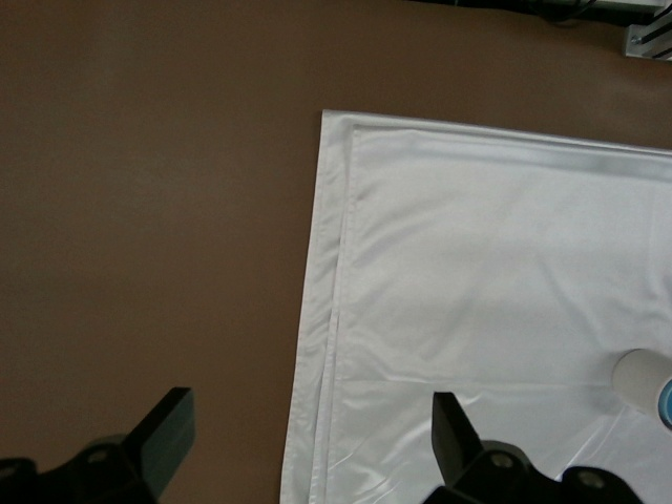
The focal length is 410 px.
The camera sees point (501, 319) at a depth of 23 inches.
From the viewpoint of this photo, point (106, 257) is 22 inches away.
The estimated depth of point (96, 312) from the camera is 22 inches.
